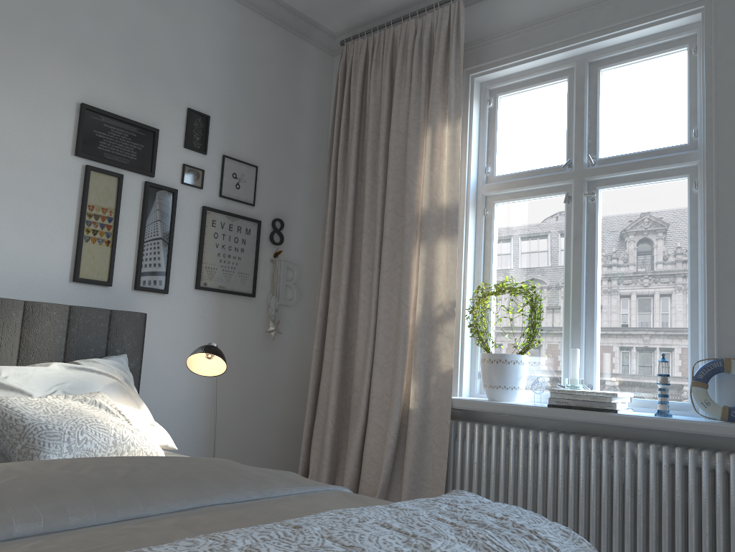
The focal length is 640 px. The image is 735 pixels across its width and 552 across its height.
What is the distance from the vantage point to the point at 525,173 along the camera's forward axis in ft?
10.1

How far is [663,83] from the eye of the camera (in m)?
2.72

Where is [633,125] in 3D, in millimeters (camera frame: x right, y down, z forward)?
(1163, -709, 2783)

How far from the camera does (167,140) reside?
3032 mm

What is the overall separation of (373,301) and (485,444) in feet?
2.81

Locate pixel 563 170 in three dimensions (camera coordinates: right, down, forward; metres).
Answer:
(0.91, -0.54, 2.95)

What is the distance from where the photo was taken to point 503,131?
3211 mm

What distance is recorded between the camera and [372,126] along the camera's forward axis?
3316 millimetres

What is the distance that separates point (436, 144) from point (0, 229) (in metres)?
1.89

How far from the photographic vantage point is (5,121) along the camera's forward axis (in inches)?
98.1

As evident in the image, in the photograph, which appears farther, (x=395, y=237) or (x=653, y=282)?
(x=395, y=237)

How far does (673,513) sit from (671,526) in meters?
0.05

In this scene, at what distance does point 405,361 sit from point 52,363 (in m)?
1.46

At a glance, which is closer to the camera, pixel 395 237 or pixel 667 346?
pixel 667 346

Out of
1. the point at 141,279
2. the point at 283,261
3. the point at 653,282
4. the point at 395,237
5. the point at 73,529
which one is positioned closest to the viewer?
the point at 73,529

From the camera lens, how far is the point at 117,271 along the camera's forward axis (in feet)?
9.24

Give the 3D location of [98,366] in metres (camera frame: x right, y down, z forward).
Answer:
(-1.03, 0.30, 2.43)

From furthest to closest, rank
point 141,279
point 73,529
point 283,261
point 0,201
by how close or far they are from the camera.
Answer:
1. point 283,261
2. point 141,279
3. point 0,201
4. point 73,529

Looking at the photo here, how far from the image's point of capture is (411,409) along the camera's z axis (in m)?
2.88

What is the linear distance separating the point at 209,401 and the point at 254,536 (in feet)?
7.45

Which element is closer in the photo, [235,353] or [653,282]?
[653,282]

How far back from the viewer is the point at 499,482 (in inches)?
106

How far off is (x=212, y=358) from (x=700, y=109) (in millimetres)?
2191
